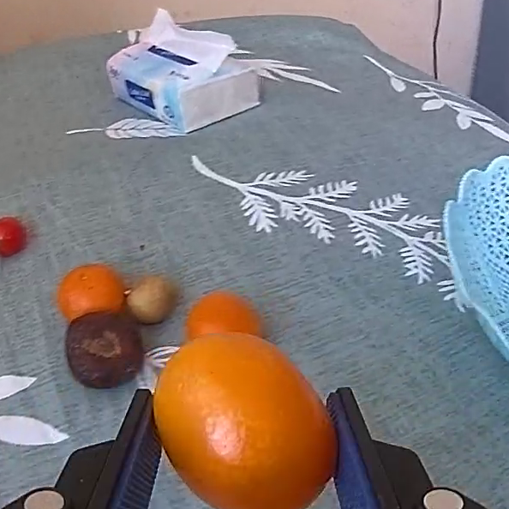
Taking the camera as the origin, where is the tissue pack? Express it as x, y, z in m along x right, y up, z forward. (-0.046, 0.146, 0.429)
